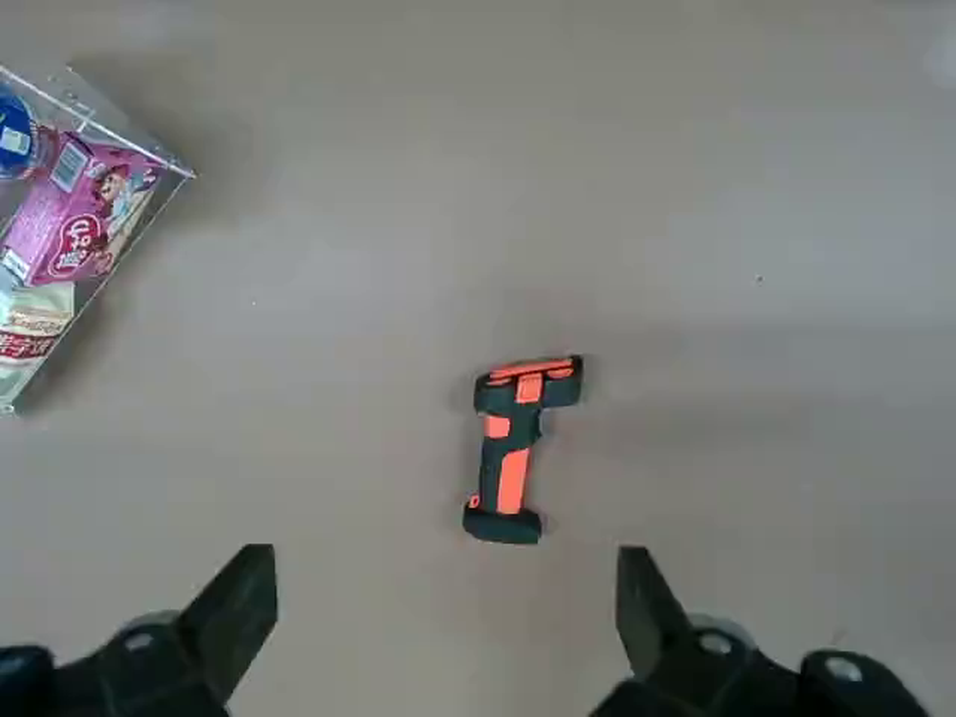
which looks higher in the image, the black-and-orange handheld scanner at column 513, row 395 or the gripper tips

the black-and-orange handheld scanner at column 513, row 395

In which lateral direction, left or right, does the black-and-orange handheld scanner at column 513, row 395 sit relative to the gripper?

right

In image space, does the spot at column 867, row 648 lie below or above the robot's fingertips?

below

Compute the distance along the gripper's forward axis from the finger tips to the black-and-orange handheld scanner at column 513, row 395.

15.0 in

